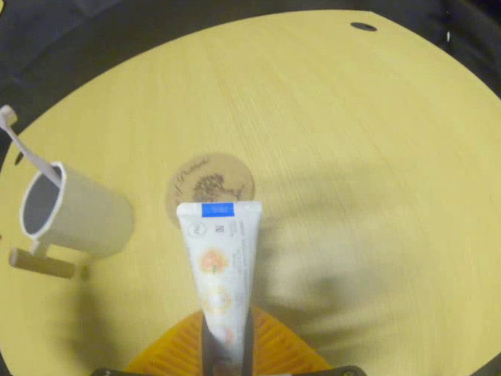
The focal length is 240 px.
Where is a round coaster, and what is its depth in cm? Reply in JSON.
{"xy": [213, 178], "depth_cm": 23.2}
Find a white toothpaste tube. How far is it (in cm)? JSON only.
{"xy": [220, 224], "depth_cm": 10.4}
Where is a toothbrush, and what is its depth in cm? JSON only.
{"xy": [36, 160], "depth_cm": 14.5}
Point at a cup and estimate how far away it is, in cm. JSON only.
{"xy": [76, 217], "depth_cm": 16.8}
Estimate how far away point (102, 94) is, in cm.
38.4
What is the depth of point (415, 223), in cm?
16.4
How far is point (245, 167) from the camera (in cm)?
22.6
